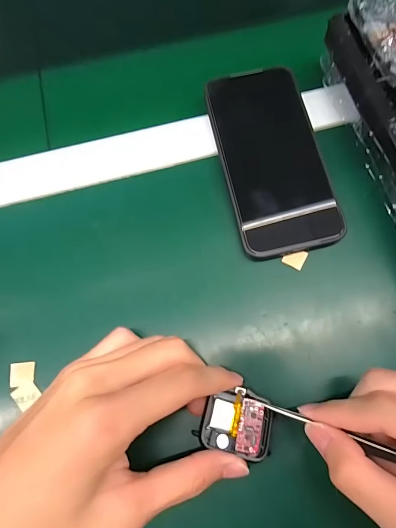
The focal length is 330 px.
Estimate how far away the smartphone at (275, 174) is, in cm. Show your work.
Edge pixels: (252, 72), (299, 250)
True span across the view ≈ 14.6 cm
Span in pixels = √((299 - 252)² + (250 - 72)²) = 184 px
Distance from the camera = focal length × true span / span in pixels = 330 × 14.6 / 184 = 26.2 cm
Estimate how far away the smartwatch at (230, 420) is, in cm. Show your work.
Edge pixels: (202, 413), (270, 432)
True span across the view ≈ 4.3 cm
Span in pixels = √((270 - 202)² + (432 - 413)²) = 71 px
Distance from the camera = focal length × true span / span in pixels = 330 × 4.3 / 71 = 20.0 cm
